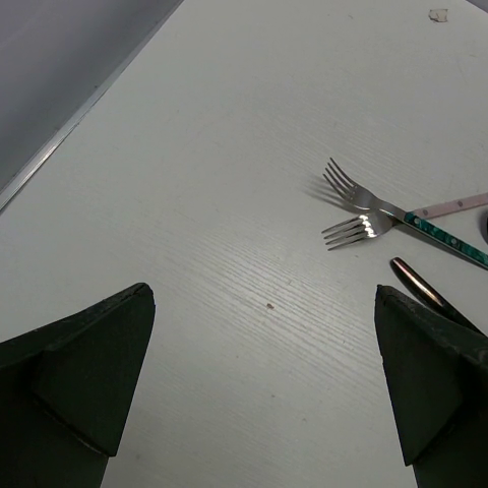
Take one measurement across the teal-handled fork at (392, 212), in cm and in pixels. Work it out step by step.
Real size ≈ 18.9 cm
Opposite edges: (326, 171), (477, 265)
Apparent size = √((477 − 326)² + (265 − 171)²) = 178 px
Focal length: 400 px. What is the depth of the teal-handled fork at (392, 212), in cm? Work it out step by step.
Depth = focal length × real size / apparent size = 400 × 18.9 / 178 = 42.5 cm
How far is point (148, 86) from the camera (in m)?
0.413
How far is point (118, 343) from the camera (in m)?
0.118
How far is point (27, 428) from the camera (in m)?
0.076
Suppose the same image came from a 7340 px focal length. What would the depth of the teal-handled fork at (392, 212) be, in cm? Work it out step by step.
Depth = focal length × real size / apparent size = 7340 × 18.9 / 178 = 779.4 cm
